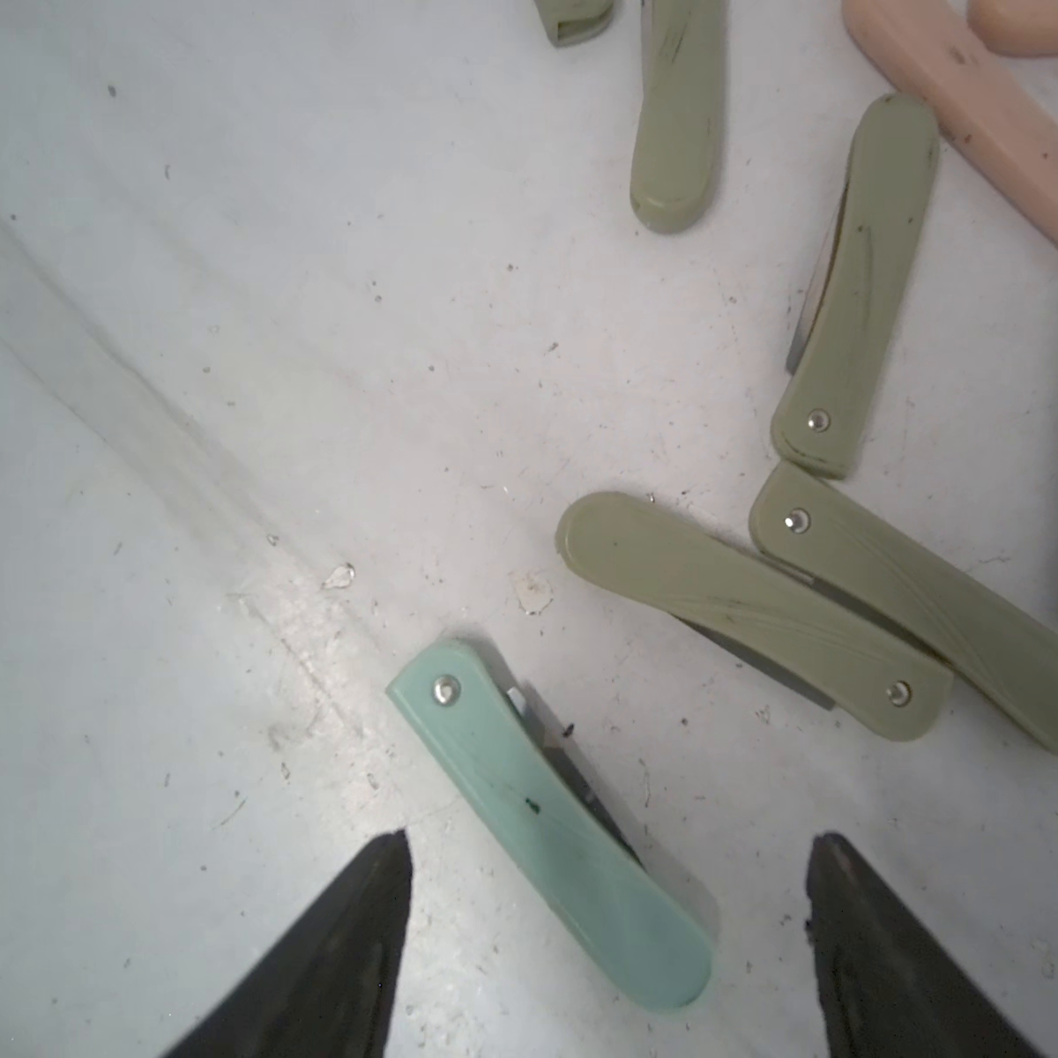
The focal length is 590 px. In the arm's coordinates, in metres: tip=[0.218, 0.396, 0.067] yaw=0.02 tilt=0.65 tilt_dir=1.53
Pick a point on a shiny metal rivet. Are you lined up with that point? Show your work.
Shiny metal rivet: pixel (443, 690)
Going straight down, the gripper lands at: (600, 790)
Error right in the picture ≈ -0.038 m
Error up in the picture ≈ 0.023 m
Picture right, in the arm's axes = (cos(yaw), sin(yaw)) = (cos(0.02), sin(0.02)) = (1.000, 0.020)
Picture up, in the arm's axes = (-sin(yaw), cos(yaw)) = (-0.020, 1.000)
Move = error right × picture right + error up × picture up = -0.038 × (1.000, 0.020) + 0.023 × (-0.020, 1.000) = (-0.038, 0.022) m
Target = tip + move = (0.218, 0.396) + (-0.038, 0.022) = (0.180, 0.418) m
Length of the move = √((-0.038)² + 0.022²) = 0.044 m
Lined up (within 0.02 m)? 0.044 ≥ 0.02, so no
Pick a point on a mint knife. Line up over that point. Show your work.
Mint knife: pixel (548, 825)
Going straight down, the gripper lands at: (600, 790)
Error right in the picture ≈ -0.012 m
Error up in the picture ≈ -0.007 m
Picture right, in the arm's axes = (cos(yaw), sin(yaw)) = (cos(0.02), sin(0.02)) = (1.000, 0.020)
Picture up, in the arm's axes = (-sin(yaw), cos(yaw)) = (-0.020, 1.000)
Move = error right × picture right + error up × picture up = -0.012 × (1.000, 0.020) + (-0.007) × (-0.020, 1.000) = (-0.012, -0.007) m
Target = tip + move = (0.218, 0.396) + (-0.012, -0.007) = (0.206, 0.389) m
Length of the move = √((-0.012)² + (-0.007)²) = 0.014 m
Already lined up (within 0.02 m)? 0.014 < 0.02, so yes
